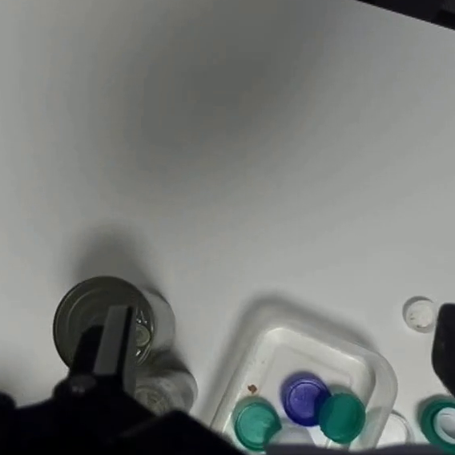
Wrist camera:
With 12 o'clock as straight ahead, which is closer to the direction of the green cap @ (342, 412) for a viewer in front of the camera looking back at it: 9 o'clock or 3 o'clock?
9 o'clock
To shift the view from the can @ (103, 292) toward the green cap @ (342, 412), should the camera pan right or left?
right
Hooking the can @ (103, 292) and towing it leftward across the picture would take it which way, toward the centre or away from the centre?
away from the centre
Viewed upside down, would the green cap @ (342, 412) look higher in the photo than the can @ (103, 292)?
yes
